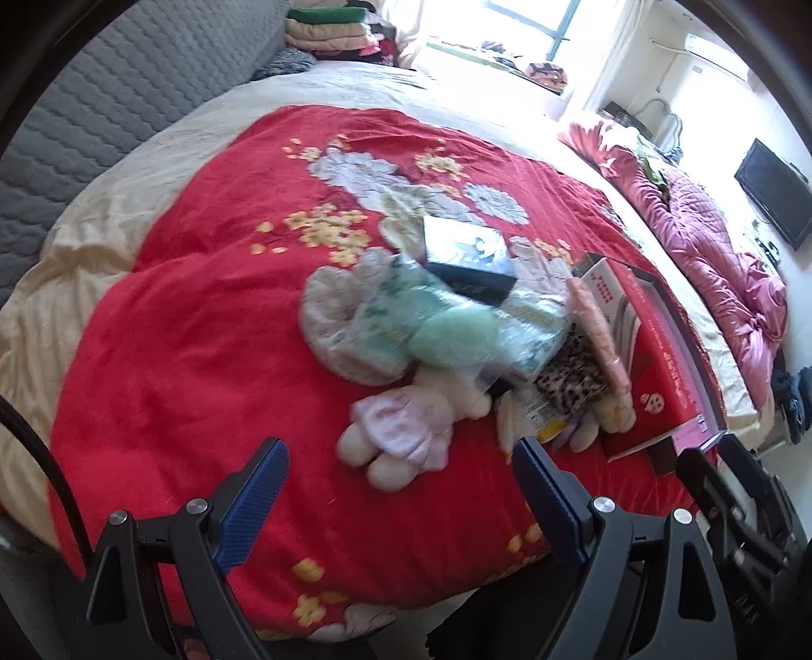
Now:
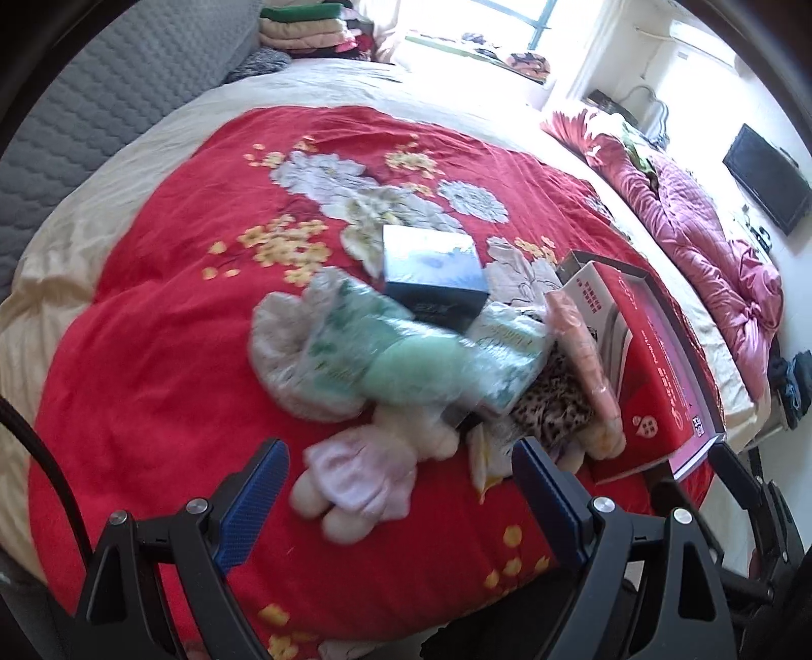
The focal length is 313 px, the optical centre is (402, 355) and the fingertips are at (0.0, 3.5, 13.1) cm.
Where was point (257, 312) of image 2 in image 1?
[310, 282]
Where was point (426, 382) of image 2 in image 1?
[466, 346]
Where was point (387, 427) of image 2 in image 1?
[429, 385]
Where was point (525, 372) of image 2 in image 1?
[548, 345]
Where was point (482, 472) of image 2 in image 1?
[509, 436]
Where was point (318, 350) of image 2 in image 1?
[371, 313]
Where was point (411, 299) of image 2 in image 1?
[450, 279]
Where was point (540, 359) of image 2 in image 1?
[560, 335]
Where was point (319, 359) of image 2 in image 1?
[372, 321]
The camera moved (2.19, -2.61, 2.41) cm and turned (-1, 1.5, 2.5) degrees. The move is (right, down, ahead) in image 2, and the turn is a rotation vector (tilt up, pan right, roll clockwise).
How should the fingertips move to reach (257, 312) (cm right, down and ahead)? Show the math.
In image 1: (310, 282)
Lens distortion: too large to triangulate
Estimated depth ~ 20.1 cm
Right of the camera ~ -10.2 cm
Down from the camera ~ -3.0 cm
Offset = (right, down, depth) - fingertips = (-10.2, -3.0, 20.1) - (0.0, 3.5, 13.1) = (-10.2, -6.5, 7.0) cm
Between the fingers? no
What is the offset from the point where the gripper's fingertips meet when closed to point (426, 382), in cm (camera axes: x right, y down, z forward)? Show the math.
In image 1: (466, 346)
Lens distortion: small
With the camera's turn undone = (466, 346) rotated by (1, -1.5, -2.5) degrees = (457, 338)
Shift in y = 338 - 382 = -44 px
Pixels from centre = 338 - 355 = -17 px
Depth = (focal length * move down - pixels from centre * move ahead) / shift = (313 * (-2.61) - (-17) * 2.41) / (-44) = (-816.93 - (-40.97)) / (-44) = -775.96 / (-44) = 17.6 cm
Right of the camera = (x - centre x) * depth / focal length = (426 - 402) * 17.6 / 313 = 1.3 cm
Down from the camera = (y - centre y) * depth / focal length = (382 - 355) * 17.6 / 313 = 1.5 cm
Offset = (right, down, depth) - fingertips = (1.3, 1.5, 17.6) - (0.0, 3.5, 13.1) = (1.3, -2.0, 4.5) cm
Between the fingers? no
